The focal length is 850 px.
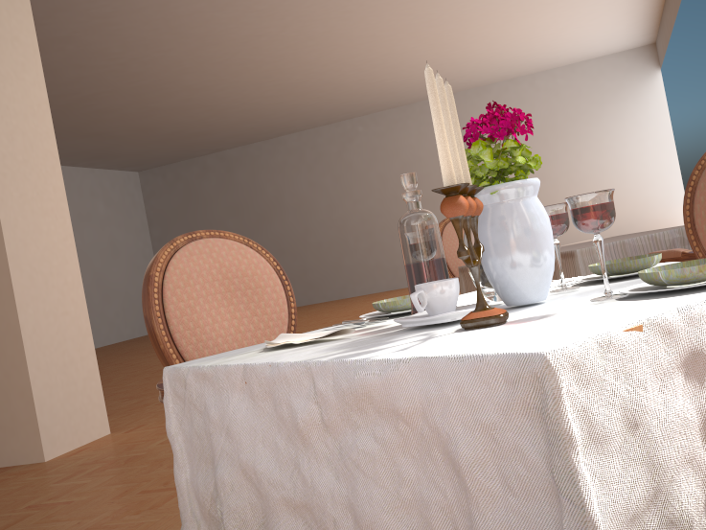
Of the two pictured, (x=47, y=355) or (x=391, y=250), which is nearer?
(x=47, y=355)

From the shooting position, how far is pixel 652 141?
17473 mm

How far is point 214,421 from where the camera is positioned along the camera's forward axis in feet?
4.02

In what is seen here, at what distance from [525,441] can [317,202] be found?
19.0m

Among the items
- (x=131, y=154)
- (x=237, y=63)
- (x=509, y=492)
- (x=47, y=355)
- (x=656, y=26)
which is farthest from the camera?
(x=131, y=154)

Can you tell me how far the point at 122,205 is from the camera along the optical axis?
20054mm

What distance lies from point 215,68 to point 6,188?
8084mm

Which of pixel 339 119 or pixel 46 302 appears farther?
pixel 339 119

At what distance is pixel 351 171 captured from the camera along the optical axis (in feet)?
63.6

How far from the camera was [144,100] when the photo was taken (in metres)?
13.6

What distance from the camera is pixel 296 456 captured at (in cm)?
108

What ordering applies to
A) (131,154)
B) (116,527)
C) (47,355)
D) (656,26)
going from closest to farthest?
(116,527)
(47,355)
(656,26)
(131,154)

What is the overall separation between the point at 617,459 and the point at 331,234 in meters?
18.9

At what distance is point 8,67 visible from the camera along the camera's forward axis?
5.06 m

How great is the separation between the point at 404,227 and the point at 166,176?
66.2 feet

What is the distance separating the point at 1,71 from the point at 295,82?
9827 mm

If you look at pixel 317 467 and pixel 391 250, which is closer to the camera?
pixel 317 467

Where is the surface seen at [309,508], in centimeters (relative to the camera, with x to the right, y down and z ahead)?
(-5, 31, 107)

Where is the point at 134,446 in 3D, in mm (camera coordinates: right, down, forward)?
(-1229, 1019, 4747)

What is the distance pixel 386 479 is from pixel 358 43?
12342 millimetres

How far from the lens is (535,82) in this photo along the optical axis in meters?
18.1

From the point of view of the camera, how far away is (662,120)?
17399 mm

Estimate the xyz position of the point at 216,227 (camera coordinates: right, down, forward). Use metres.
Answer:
(-3.30, -0.91, 20.47)
